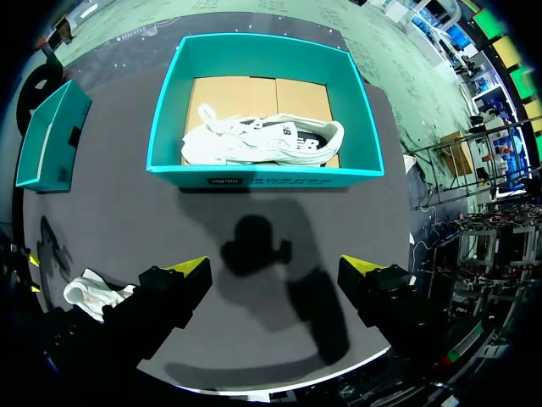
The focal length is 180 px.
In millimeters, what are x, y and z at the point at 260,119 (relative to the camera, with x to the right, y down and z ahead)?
(-25, -130, 289)

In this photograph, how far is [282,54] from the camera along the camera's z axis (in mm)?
312

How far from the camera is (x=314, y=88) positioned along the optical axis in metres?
0.413

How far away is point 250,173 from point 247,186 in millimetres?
110

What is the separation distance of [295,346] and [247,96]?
24.63 inches

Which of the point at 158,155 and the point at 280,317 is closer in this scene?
the point at 158,155

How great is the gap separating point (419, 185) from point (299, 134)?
190.7 cm

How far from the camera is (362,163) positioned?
316 mm

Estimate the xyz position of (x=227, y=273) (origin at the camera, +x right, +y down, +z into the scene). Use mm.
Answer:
(-96, 156, 330)

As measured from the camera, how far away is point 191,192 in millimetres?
334

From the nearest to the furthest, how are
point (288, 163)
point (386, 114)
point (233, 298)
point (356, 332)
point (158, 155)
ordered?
point (158, 155), point (288, 163), point (233, 298), point (356, 332), point (386, 114)

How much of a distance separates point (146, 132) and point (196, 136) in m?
0.174

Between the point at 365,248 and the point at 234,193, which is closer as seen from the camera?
the point at 234,193

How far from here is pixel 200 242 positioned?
0.326m

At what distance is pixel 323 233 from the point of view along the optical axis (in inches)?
14.93

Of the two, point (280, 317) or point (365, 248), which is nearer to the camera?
point (280, 317)

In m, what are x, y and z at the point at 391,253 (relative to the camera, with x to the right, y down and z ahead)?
(0.334, 0.166, 0.416)

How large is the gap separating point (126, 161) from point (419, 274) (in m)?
2.435

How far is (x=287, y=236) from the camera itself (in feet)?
1.189

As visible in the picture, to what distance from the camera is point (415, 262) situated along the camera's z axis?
4.511 ft

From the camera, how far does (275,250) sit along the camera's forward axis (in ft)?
1.163

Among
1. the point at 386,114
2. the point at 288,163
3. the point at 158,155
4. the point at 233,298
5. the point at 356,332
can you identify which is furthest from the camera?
the point at 386,114

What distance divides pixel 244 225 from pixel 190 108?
29.1cm
